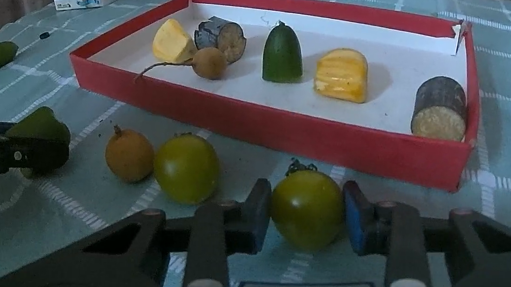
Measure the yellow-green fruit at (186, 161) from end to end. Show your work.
Real span ≈ 3.6 cm
Opposite edges: (186, 133), (186, 204)
Span in pixels = 204 − 133 = 71 px
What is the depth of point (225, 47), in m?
0.291
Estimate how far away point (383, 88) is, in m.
0.267
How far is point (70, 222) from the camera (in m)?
0.150
